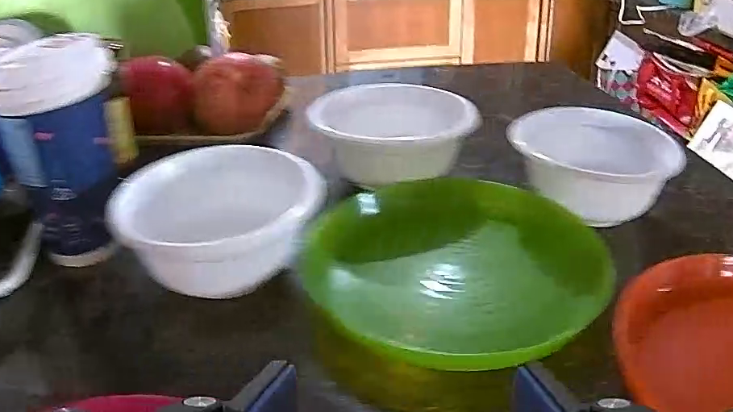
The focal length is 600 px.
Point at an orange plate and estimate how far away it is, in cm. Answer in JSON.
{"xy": [712, 333], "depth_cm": 33.5}
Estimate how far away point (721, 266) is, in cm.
36.8
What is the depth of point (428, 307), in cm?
36.1
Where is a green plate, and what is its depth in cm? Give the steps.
Pixel: (451, 274)
Edges: (299, 274), (614, 274)
Size in the image = 614 - 299 = 315 px
True size ≈ 19.3 cm
Depth = focal length · true size / size in the image = 600 · 19.3 / 315 = 36.8 cm
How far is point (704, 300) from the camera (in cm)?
36.1
